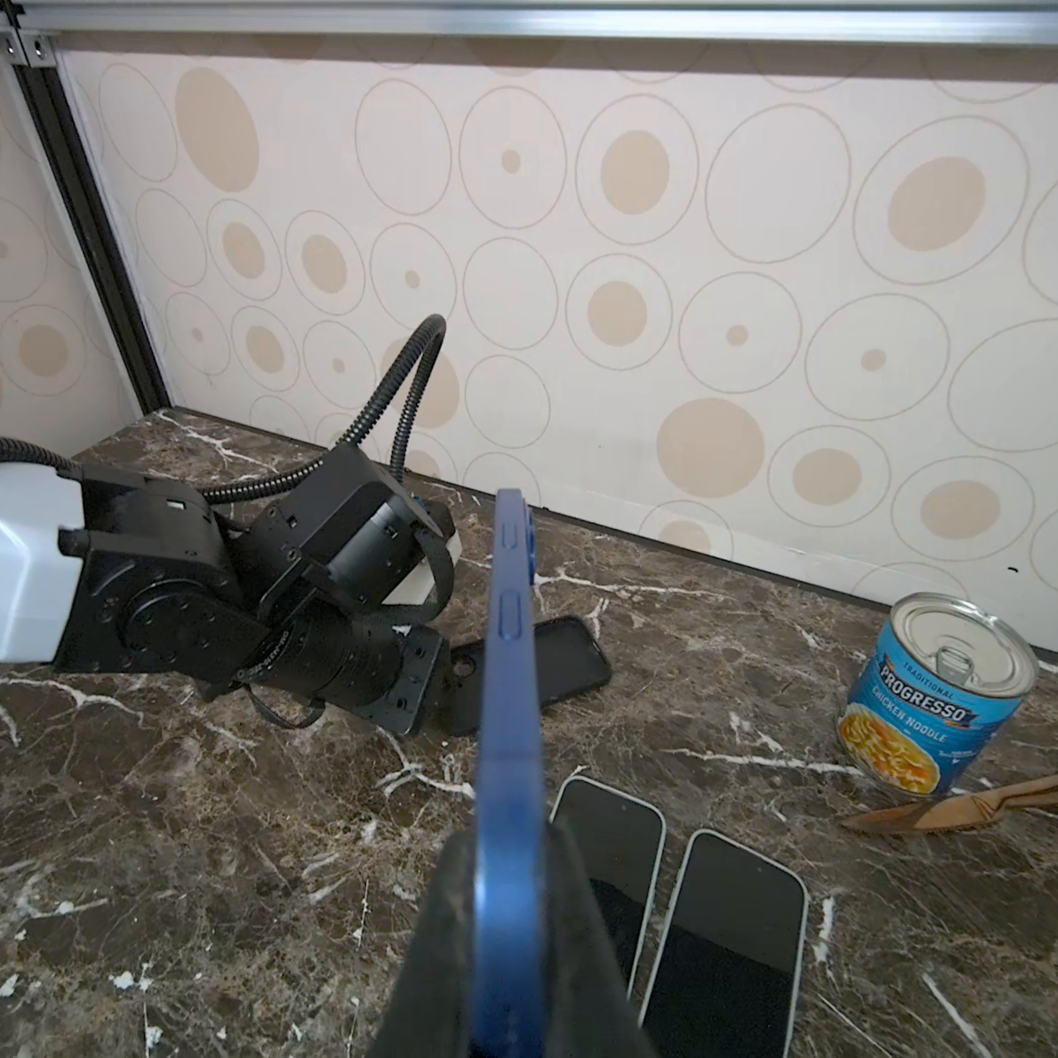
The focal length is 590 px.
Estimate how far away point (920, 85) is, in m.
0.393
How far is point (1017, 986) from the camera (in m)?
0.341
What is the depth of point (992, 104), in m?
0.385
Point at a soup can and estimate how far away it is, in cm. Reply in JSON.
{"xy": [937, 695], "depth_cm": 37.2}
